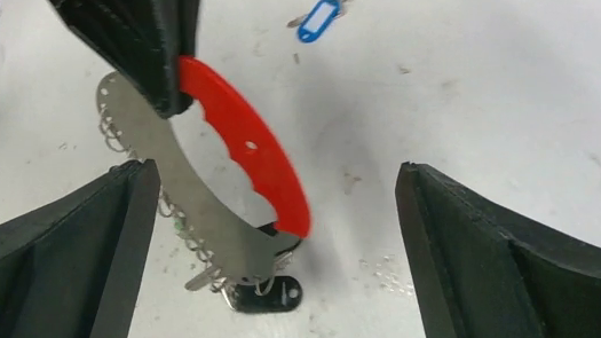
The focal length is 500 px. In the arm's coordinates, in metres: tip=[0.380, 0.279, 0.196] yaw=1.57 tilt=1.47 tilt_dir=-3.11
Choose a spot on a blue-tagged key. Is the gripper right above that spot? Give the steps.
Blue-tagged key: at (324, 12)
Going straight down, the gripper lands at: (387, 307)
Gap right in the picture ~ -0.026 m
Gap up in the picture ~ 0.250 m
Picture right, in the arm's axes = (cos(yaw), sin(yaw)) = (cos(1.57), sin(1.57)) = (0.001, 1.000)
Picture up, in the arm's axes = (-sin(yaw), cos(yaw)) = (-1.000, 0.001)
Move = gap right * picture right + gap up * picture up = -0.026 * (0.001, 1.000) + 0.250 * (-1.000, 0.001) = (-0.250, -0.026) m
New position = tip + move = (0.380, 0.279) + (-0.250, -0.026) = (0.130, 0.253) m
Length of the move = sqrt((-0.250)**2 + (-0.026)**2) = 0.251 m
Lined up (within 0.02 m)? 0.251 >= 0.02, so no
